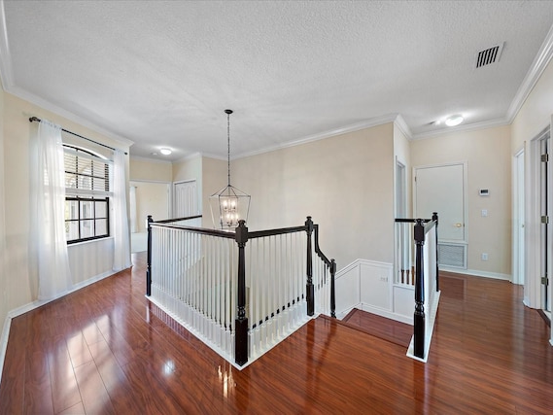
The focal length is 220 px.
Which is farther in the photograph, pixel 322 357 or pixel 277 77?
pixel 277 77

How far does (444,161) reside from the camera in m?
4.12

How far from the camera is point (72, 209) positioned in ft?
12.7

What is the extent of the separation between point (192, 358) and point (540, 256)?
387 centimetres

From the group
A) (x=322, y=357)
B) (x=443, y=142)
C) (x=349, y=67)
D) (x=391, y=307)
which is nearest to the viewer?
(x=322, y=357)

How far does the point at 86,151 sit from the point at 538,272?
670 centimetres

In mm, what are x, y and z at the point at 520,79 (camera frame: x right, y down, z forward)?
(2806, -1472, 2403)

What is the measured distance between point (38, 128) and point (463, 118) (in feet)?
20.1

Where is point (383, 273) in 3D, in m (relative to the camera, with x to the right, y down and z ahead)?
(1.69, 1.04, 3.42)

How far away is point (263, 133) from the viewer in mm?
4441

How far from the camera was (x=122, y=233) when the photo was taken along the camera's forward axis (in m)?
4.47

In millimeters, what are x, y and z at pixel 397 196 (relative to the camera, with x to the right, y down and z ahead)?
(2182, -193, 3904)

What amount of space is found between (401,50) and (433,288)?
2.73 metres

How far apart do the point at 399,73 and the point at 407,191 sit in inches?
103

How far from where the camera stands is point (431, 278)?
95.4 inches

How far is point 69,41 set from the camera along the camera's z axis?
6.59ft

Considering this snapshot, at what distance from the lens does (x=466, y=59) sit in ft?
6.87

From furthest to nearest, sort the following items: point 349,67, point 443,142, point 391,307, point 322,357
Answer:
point 443,142 → point 391,307 → point 349,67 → point 322,357

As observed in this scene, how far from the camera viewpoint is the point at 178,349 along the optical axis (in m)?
2.08

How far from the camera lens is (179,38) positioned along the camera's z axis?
6.34 feet

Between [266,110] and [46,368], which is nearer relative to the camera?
[46,368]

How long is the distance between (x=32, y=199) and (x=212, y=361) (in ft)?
10.1
